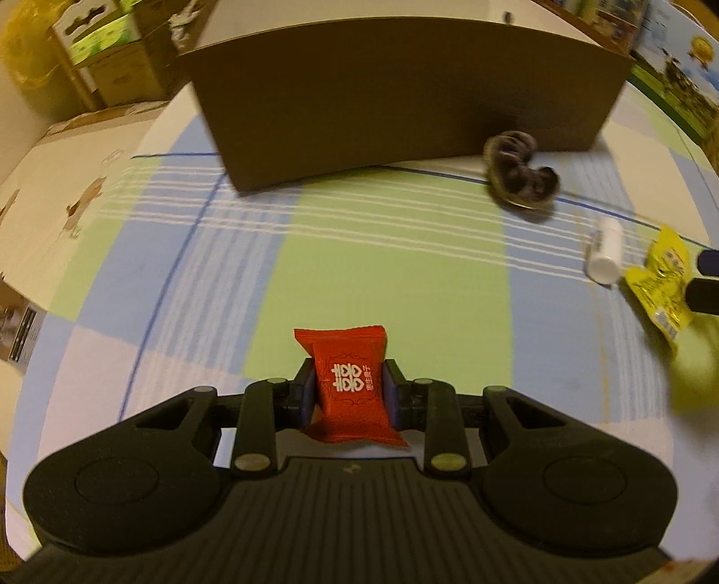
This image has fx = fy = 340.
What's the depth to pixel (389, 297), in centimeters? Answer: Roughly 19.4cm from the viewpoint.
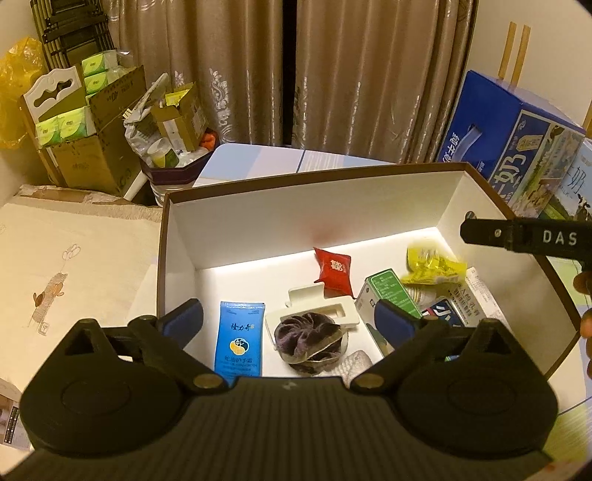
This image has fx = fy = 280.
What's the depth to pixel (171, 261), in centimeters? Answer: Roughly 20.3cm from the viewpoint.
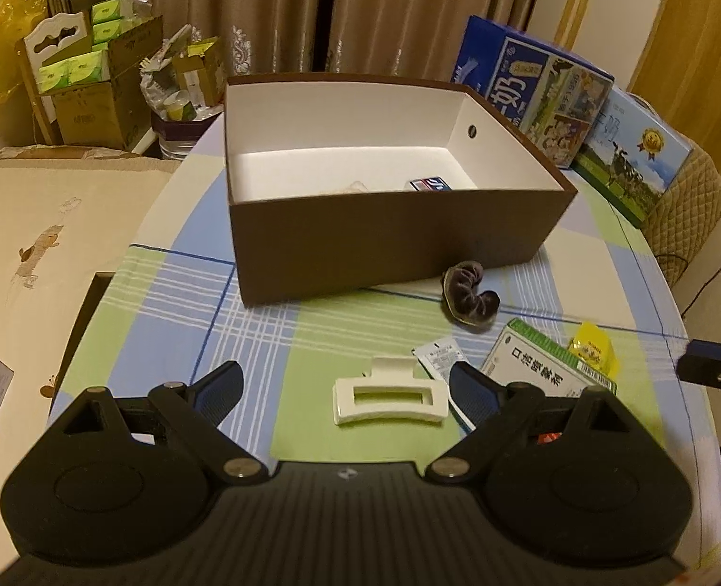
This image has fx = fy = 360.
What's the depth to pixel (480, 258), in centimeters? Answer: Roughly 36.1cm from the viewpoint.
